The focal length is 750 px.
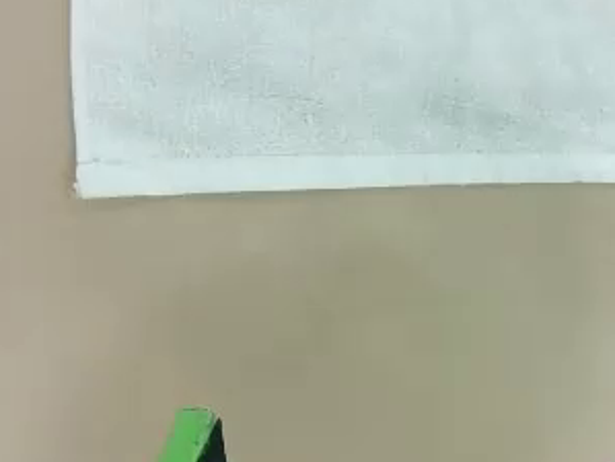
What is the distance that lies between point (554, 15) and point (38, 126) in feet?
0.868

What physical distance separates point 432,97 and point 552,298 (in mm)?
146

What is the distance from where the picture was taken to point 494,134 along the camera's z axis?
381mm

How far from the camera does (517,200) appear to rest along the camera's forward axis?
0.397 metres

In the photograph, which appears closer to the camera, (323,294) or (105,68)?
(105,68)

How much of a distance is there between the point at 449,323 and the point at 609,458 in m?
0.184

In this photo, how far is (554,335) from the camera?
0.432 metres

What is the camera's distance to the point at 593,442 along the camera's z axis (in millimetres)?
470

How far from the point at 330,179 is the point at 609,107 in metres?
0.163

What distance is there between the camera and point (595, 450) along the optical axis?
0.474 meters

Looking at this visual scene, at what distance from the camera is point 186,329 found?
38.3 centimetres

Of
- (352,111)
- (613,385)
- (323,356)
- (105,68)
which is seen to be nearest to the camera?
(105,68)

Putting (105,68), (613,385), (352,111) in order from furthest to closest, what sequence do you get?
1. (613,385)
2. (352,111)
3. (105,68)

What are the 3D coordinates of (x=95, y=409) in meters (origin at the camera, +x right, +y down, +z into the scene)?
(-0.117, 0.096, 0.388)

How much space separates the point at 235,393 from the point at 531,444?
0.657 feet

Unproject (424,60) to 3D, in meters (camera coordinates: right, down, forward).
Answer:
(0.057, -0.085, 0.361)

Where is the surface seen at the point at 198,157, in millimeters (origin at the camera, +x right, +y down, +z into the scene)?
(-53, -35, 355)

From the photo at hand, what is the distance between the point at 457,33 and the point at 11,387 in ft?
0.971

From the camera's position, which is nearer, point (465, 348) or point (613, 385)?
point (465, 348)

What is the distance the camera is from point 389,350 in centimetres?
41.1

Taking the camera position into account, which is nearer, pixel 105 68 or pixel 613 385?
pixel 105 68

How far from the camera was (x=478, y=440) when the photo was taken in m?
0.446

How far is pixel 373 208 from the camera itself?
0.381m
